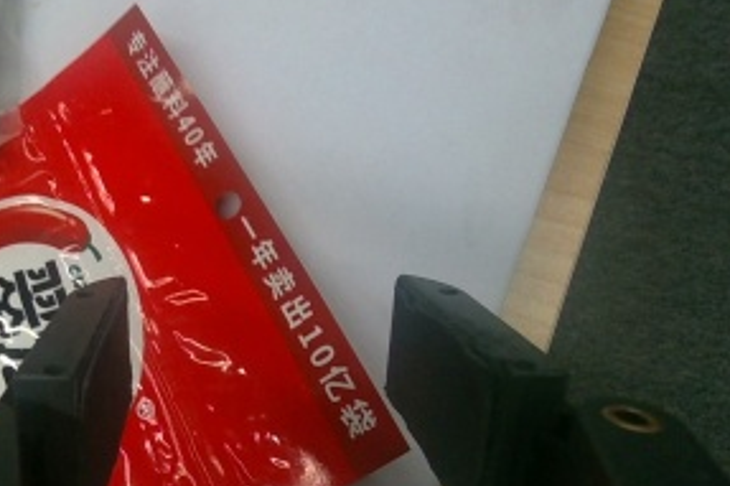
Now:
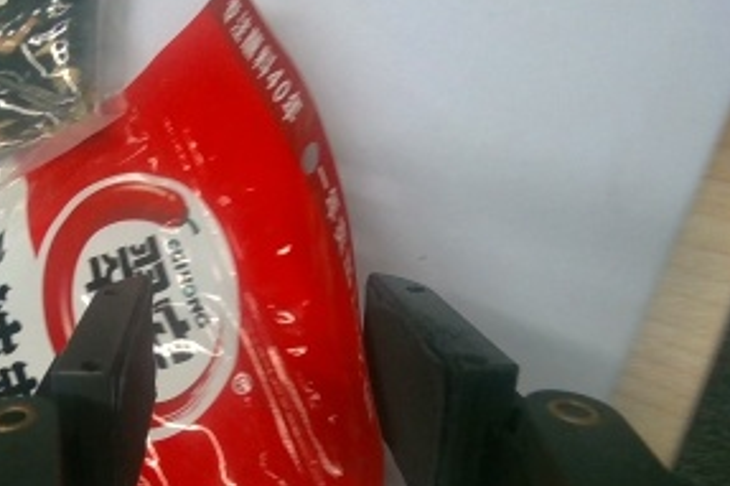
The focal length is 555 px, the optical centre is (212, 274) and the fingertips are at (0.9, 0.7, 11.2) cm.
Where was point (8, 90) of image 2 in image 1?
out of view
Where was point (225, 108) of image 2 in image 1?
[125, 135]
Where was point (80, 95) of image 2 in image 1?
out of view
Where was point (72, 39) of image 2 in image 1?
out of view
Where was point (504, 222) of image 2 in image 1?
[381, 252]
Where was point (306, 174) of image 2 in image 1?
[225, 219]
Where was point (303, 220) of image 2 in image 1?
[218, 254]
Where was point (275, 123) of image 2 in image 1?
[187, 164]
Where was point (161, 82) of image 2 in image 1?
[60, 105]
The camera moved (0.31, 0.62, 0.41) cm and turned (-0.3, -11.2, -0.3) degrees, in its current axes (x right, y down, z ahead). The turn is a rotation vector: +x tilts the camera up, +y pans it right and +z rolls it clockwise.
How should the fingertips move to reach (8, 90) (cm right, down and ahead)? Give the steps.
Same point in image 1: out of view, so can't triangulate
Depth by eye ≈ 19.4 cm
Right of the camera = (x - centre x) · depth / focal length = (8 - 212) · 19.4 / 555 = -7.1 cm
Down from the camera = (y - centre y) · depth / focal length = (90 - 274) · 19.4 / 555 = -6.4 cm
From the fingertips = (right, down, depth) - fingertips = (-7.1, -6.4, 19.4) - (0.9, 0.7, 11.2) = (-8.0, -7.1, 8.2) cm
Between the fingers? no
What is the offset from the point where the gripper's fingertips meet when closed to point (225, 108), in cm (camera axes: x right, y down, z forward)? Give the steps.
Same point in image 1: (125, 135)
Lens distortion: small
Without the rotation = (125, 135) rotated by (0.3, 11.2, 0.3) degrees = (235, 133)
Parallax in y = 133 - 108 = 25 px
Pixels from centre = 133 - 274 = -141 px
Depth = (focal length · move down - pixels from centre · move ahead) / parallax = (555 · 0.62 - (-141) · 0.41) / 25 = (344.1 - (-57.81)) / 25 = 401.91 / 25 = 16.1 cm
Right of the camera = (x - centre x) · depth / focal length = (225 - 212) · 16.1 / 555 = 0.4 cm
Down from the camera = (y - centre y) · depth / focal length = (108 - 274) · 16.1 / 555 = -4.8 cm
From the fingertips = (right, down, depth) - fingertips = (0.4, -4.8, 16.1) - (0.9, 0.7, 11.2) = (-0.5, -5.5, 4.9) cm
Between the fingers? no
